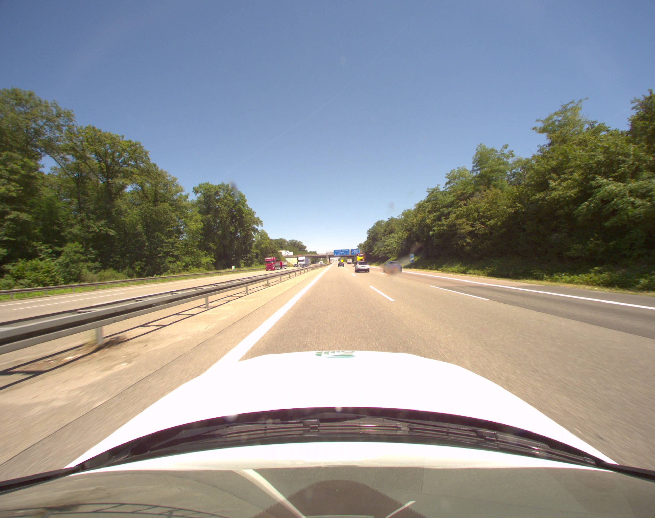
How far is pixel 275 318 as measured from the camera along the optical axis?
7.11 m

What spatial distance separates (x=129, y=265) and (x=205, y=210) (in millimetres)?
29765

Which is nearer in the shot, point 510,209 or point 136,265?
point 510,209

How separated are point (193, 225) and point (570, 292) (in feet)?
236

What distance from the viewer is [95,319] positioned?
4.39 metres

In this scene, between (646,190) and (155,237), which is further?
(155,237)

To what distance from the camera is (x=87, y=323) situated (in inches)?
167

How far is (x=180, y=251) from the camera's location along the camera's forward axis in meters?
61.2

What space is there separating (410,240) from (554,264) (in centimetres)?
4002

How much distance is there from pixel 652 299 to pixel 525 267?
12.7 m

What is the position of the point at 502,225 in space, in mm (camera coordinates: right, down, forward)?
(17492, -3191, 25168)

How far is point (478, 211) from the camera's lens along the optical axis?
103 ft

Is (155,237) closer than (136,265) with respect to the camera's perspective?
No

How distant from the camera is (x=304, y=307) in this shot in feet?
28.0

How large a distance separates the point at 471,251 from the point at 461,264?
6.53 feet

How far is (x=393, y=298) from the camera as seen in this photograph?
33.1 feet

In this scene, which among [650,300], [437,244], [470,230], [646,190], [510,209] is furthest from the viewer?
[437,244]

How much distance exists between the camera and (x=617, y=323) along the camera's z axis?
583 cm

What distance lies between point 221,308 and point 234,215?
255 feet

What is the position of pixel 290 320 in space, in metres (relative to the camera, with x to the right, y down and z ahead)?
(-1.10, 1.66, 6.57)

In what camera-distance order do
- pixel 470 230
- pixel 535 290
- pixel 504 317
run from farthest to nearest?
1. pixel 470 230
2. pixel 535 290
3. pixel 504 317

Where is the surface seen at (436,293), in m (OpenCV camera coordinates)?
(5.00, 1.68, 11.69)

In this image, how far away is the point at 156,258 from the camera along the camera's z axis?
1941 inches
